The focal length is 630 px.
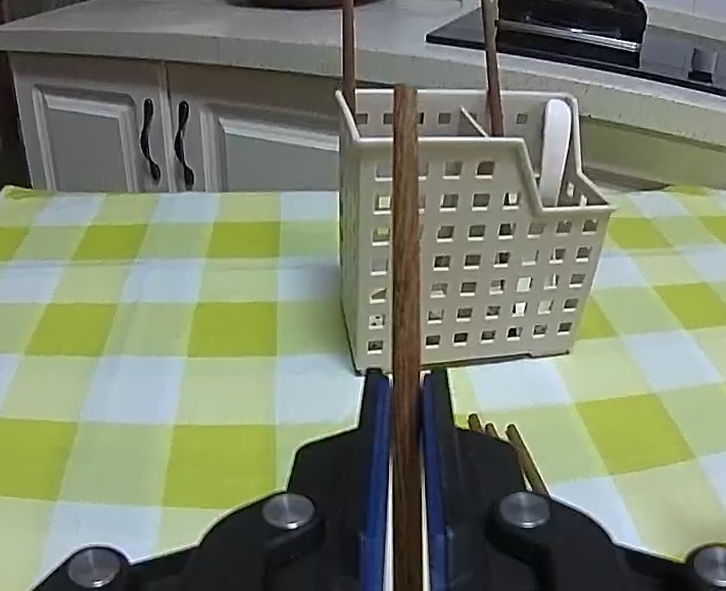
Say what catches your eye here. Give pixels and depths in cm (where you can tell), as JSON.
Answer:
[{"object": "cream utensil basket", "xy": [470, 266], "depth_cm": 33.9}, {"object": "brown chopstick", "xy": [406, 277]}, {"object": "yellow-green checked cloth", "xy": [83, 360], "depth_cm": 37.2}, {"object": "hob", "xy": [572, 11], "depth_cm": 78.8}, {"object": "white spoon", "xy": [559, 138], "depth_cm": 36.5}]

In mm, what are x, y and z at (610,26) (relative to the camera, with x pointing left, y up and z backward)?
(-344, 372, -775)

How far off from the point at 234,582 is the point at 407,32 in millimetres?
819

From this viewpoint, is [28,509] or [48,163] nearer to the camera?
[28,509]

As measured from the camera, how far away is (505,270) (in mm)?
343

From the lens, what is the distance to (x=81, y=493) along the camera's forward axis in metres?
0.290

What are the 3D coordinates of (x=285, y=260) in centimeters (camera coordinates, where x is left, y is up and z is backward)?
(5.9, 2.6, -47.9)

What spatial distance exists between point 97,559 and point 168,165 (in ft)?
3.020

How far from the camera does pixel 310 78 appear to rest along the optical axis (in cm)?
75.6

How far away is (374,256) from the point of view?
1.063ft

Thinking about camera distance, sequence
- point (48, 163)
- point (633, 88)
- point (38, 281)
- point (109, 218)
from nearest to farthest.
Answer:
1. point (38, 281)
2. point (109, 218)
3. point (633, 88)
4. point (48, 163)

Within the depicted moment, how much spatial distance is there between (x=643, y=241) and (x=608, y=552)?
19.99 inches

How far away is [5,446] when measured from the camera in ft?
1.010

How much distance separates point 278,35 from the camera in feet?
2.452

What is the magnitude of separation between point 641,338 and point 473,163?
19.8 centimetres

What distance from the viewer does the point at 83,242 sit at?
1.600 feet

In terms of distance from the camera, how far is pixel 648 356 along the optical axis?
390 mm

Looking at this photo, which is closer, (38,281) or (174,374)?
(174,374)
